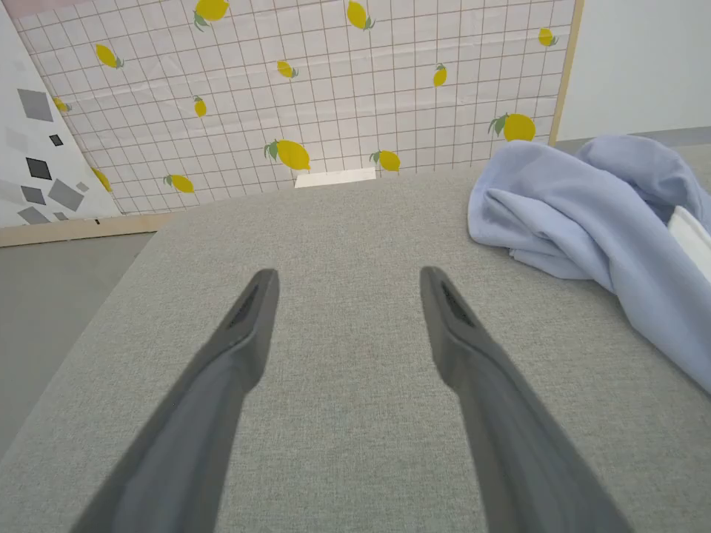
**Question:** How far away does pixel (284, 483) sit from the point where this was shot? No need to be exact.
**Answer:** about 0.21 metres

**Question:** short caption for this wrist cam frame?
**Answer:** Open gripper over a grey surface

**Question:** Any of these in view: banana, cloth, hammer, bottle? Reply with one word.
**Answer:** cloth

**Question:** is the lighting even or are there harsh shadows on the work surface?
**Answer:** Even, no harsh shadows

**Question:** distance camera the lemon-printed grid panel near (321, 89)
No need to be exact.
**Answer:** about 0.85 metres

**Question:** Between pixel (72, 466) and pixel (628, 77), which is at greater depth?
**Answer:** pixel (628, 77)

